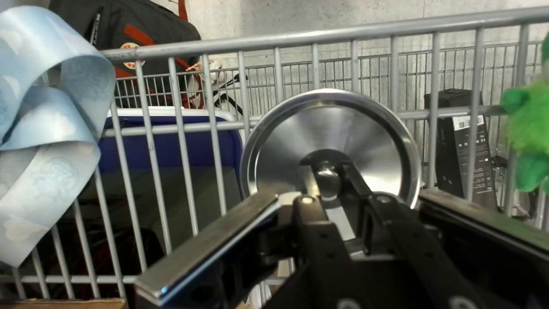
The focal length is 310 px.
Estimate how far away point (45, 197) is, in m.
0.188
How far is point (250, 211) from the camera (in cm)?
11.7
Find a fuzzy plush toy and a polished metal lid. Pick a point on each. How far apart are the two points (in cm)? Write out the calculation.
Fuzzy plush toy: at (532, 129), depth ≈ 13.6 cm
Polished metal lid: at (330, 132), depth ≈ 17.4 cm
Gap across the image ≈ 8.1 cm
Depth gap = 17.4 − 13.6 = 3.8 cm
Straight-line distance = √(gap across the image² + depth gap²) = √(8.1² + 3.8²) = 8.9 cm
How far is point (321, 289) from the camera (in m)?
0.077
